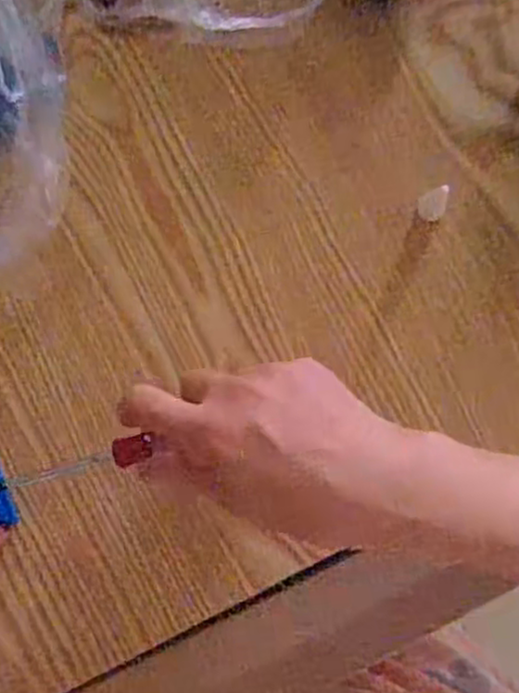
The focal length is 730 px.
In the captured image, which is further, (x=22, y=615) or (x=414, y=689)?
(x=414, y=689)

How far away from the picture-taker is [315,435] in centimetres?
30.3

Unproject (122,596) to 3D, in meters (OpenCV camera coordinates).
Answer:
(-0.074, 0.135, 0.385)

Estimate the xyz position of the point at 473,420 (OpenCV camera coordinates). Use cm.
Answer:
(11.2, 3.9, 39.9)

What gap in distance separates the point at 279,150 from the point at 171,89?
0.071 meters

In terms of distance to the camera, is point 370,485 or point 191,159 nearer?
point 370,485

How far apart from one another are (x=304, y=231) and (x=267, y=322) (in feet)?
0.179

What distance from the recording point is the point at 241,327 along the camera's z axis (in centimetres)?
39.9

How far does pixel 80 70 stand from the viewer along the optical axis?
1.329ft

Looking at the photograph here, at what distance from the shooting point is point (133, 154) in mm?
406

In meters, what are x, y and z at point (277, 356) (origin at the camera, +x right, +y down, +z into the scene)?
(0.009, 0.006, 0.397)

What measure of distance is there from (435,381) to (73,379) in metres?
0.196

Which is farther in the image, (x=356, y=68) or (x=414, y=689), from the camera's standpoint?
(x=414, y=689)

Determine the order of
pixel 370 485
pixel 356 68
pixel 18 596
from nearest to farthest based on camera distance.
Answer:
1. pixel 370 485
2. pixel 18 596
3. pixel 356 68

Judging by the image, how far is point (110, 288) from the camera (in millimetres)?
398

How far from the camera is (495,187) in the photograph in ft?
1.364

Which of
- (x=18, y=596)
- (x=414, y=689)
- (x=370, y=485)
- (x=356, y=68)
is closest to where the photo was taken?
(x=370, y=485)

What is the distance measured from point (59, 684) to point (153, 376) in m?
0.174

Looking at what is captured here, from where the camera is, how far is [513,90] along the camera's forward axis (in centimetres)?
42.0

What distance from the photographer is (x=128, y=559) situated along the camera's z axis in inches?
15.20

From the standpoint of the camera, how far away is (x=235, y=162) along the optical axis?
411 millimetres

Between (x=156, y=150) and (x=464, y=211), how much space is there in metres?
0.173

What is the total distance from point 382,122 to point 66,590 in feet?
1.020
